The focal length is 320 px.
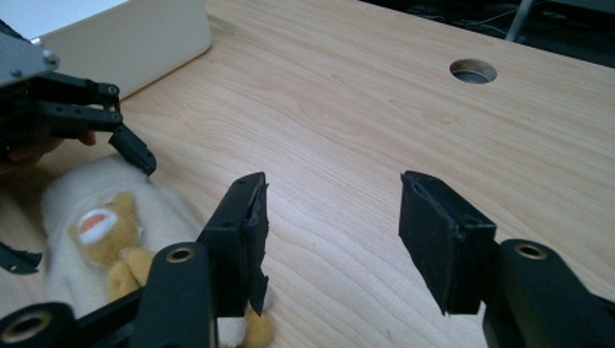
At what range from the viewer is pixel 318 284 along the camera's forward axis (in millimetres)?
210

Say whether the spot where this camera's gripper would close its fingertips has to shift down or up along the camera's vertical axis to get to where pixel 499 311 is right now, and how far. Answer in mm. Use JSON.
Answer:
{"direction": "down", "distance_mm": 21}

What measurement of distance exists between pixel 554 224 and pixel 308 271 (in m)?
0.186

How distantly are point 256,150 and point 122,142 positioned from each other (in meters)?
0.108

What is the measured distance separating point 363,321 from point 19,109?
0.822ft

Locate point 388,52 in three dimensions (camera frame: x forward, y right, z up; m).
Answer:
(0.383, 0.100, 0.149)

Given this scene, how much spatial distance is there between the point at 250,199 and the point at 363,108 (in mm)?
258

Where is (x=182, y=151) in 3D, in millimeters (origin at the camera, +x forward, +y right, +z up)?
(296, -117, 22)

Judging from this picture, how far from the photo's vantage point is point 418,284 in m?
0.207

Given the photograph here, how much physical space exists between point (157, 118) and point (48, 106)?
0.126m

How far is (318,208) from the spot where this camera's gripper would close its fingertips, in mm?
137

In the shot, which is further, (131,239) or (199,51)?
(199,51)

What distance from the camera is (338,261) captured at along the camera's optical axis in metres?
0.219

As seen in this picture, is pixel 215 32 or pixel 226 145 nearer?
pixel 226 145

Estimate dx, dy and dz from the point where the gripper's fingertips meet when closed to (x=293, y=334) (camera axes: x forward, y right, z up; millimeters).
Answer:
(79, -17, -89)

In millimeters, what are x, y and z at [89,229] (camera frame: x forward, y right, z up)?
(177, -123, -31)

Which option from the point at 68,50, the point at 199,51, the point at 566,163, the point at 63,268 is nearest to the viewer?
the point at 63,268

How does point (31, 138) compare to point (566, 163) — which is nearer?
point (31, 138)

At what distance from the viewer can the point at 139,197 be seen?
20.9 centimetres

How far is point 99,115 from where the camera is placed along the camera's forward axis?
22.4 cm

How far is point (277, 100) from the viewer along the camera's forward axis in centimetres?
33.6

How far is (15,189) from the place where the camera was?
0.278 m

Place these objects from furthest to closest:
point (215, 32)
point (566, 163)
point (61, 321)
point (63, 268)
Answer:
point (215, 32), point (566, 163), point (63, 268), point (61, 321)

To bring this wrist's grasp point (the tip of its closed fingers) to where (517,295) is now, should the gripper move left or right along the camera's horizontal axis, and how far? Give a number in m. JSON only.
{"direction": "right", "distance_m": 0.030}

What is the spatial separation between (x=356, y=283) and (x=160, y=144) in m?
0.223

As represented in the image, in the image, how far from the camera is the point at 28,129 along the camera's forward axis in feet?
0.659

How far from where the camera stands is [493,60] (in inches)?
14.32
